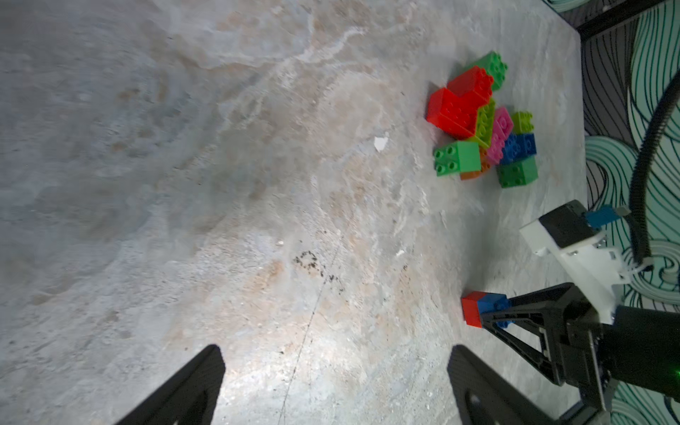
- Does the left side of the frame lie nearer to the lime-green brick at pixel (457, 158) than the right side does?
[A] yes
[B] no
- B
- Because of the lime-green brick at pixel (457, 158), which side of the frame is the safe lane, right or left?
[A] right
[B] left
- B
